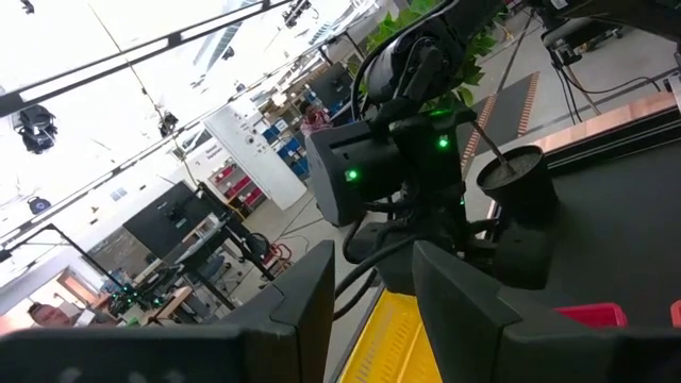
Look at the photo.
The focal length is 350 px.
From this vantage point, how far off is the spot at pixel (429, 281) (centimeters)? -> 9 centimeters
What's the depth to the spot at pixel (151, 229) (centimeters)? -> 299 centimeters
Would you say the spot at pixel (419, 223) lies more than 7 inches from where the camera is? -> Yep
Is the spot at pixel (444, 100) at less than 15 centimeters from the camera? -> Nope
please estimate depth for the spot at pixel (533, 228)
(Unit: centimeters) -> 58 centimeters
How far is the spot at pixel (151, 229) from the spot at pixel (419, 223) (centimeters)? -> 323 centimeters
